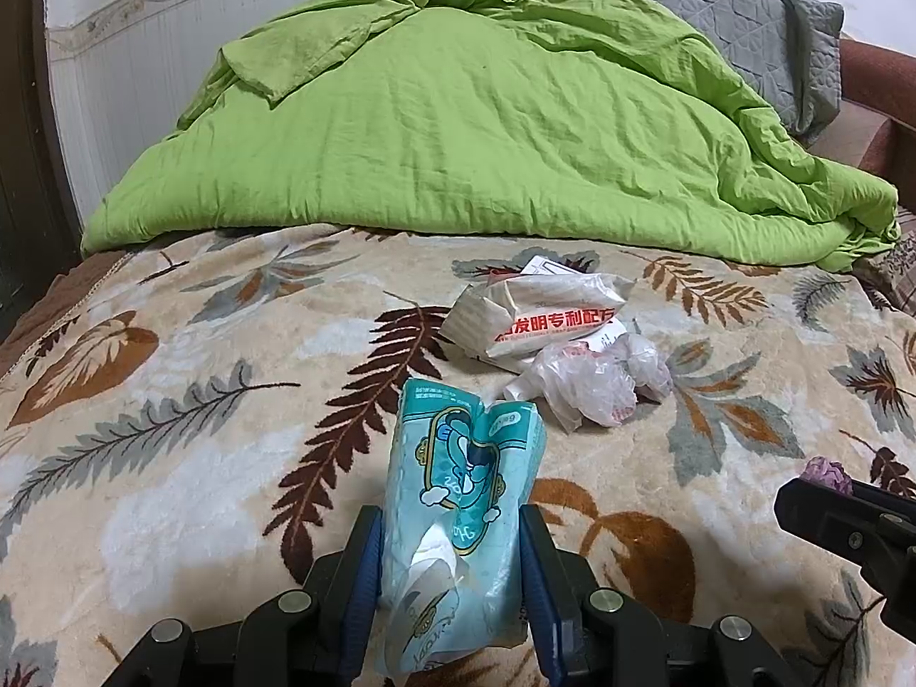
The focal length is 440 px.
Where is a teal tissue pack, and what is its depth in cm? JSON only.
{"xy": [462, 458], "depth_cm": 12.0}
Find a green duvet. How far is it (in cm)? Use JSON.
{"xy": [566, 108], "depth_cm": 47.7}
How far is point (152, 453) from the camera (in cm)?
21.9
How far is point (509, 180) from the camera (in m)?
0.45
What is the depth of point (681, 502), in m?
0.20
